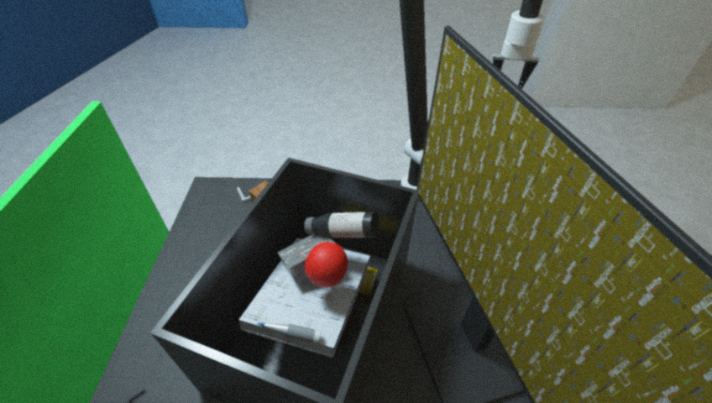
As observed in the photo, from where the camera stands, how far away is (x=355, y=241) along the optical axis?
2.707ft

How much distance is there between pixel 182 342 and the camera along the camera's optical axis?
472 millimetres

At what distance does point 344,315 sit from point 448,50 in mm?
435

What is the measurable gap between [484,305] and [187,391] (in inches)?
20.20

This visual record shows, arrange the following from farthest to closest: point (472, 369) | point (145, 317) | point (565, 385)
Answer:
point (145, 317) → point (472, 369) → point (565, 385)

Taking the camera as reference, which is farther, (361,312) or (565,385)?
(361,312)

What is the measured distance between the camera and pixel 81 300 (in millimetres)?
818

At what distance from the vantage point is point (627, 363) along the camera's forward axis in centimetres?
34.4

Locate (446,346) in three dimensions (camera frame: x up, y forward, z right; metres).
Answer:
(-0.264, 0.688, 0.164)

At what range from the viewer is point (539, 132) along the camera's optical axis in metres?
0.402

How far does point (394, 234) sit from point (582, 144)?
447 mm

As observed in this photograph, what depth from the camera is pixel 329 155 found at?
206.3cm

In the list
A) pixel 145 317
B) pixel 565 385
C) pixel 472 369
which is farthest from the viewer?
pixel 145 317

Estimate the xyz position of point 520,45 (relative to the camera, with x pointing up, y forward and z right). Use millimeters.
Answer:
(348, 844, 368)

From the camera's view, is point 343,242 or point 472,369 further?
point 343,242

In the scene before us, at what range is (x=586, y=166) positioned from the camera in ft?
1.146

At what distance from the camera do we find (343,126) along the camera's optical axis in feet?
7.417

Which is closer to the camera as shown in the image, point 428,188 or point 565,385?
point 565,385

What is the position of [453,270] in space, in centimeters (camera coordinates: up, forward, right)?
(-14.9, 81.5, 21.1)

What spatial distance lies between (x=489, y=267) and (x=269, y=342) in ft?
1.359

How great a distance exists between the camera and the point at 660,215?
293mm

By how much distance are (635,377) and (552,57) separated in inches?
90.38

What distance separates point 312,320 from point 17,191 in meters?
0.569
